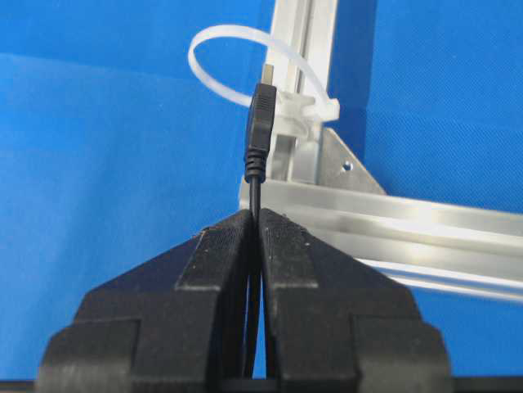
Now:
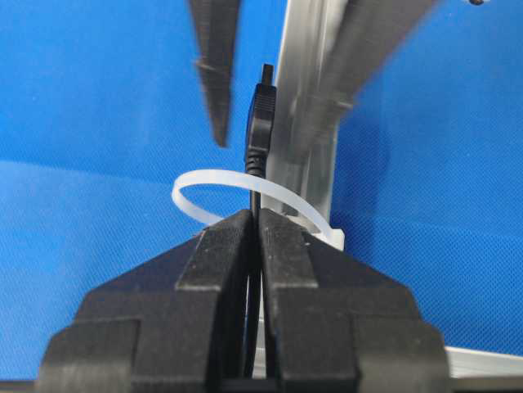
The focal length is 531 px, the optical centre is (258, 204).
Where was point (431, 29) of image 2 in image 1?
out of view
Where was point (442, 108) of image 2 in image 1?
[432, 14]
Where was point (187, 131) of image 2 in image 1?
hidden
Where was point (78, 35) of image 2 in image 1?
out of view
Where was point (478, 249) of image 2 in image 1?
[462, 135]
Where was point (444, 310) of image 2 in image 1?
[430, 187]
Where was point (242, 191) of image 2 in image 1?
[245, 85]
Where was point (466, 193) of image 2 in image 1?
[452, 88]
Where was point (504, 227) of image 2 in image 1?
[486, 117]
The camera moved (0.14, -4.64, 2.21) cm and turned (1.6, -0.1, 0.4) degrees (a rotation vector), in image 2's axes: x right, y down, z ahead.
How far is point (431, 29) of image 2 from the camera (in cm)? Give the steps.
Same point in image 1: out of view, so can't triangulate
Depth by eye ≈ 28.4 cm
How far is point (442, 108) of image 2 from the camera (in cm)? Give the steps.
Same point in image 1: (432, 14)
Lens distortion: small
With the camera's turn undone = (432, 14) rotated by (-1.6, 0.1, -0.4) degrees = (430, 29)
Shift in y = 29 - 108 = -79 px
Pixels from centre = 29 - 204 = -175 px
Depth = (focal length * move down - pixels from centre * move ahead) / shift = (531 * (-4.64) - (-175) * 2.21) / (-79) = (-2463.84 - (-386.75)) / (-79) = -2077.09 / (-79) = 26.3 cm
